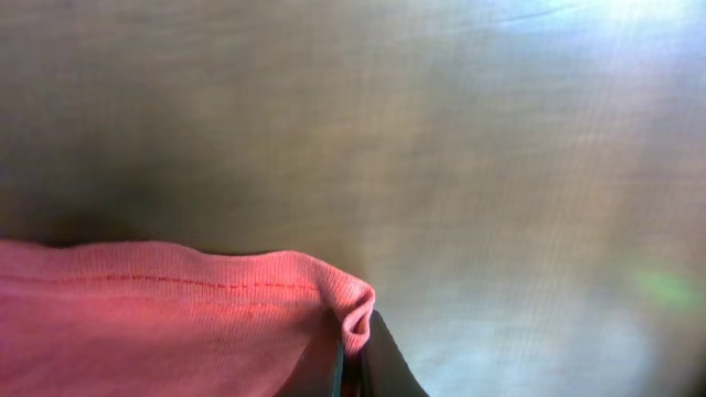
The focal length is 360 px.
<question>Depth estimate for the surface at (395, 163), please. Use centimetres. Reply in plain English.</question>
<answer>In this image, the depth of the surface at (395, 163) is roughly 8.2 cm.</answer>
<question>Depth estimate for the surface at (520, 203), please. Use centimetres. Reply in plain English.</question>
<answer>In this image, the depth of the surface at (520, 203) is roughly 8.9 cm.</answer>
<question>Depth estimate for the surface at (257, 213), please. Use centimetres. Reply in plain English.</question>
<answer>In this image, the depth of the surface at (257, 213) is roughly 8.2 cm.</answer>
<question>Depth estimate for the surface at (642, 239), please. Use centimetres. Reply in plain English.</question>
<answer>In this image, the depth of the surface at (642, 239) is roughly 9.7 cm.</answer>
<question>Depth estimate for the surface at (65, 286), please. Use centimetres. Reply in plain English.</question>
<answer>In this image, the depth of the surface at (65, 286) is roughly 8.1 cm.</answer>
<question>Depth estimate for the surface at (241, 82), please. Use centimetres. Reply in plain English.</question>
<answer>In this image, the depth of the surface at (241, 82) is roughly 7.2 cm.</answer>
